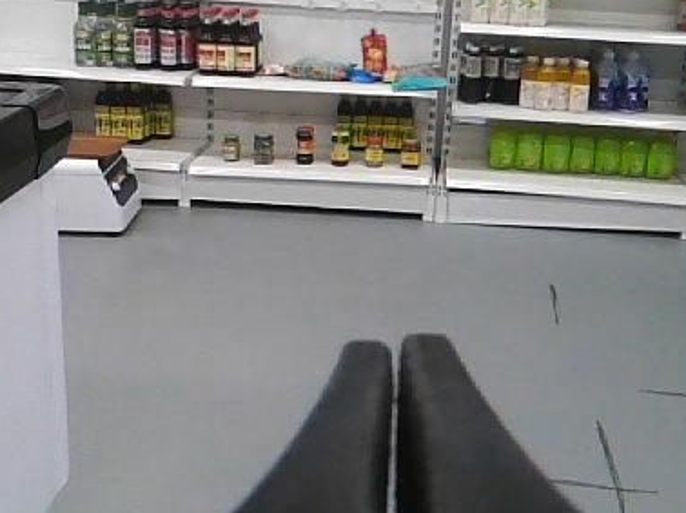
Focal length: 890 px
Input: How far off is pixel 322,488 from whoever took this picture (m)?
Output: 0.08 metres
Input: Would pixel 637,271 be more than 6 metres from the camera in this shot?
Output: No
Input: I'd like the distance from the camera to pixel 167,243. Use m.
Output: 2.94 metres
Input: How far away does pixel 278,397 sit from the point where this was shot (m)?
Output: 2.05 metres
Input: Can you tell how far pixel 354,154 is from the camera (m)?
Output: 3.40 metres
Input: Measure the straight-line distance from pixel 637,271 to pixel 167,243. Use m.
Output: 1.52 metres
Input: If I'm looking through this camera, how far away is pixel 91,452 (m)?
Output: 1.85 metres
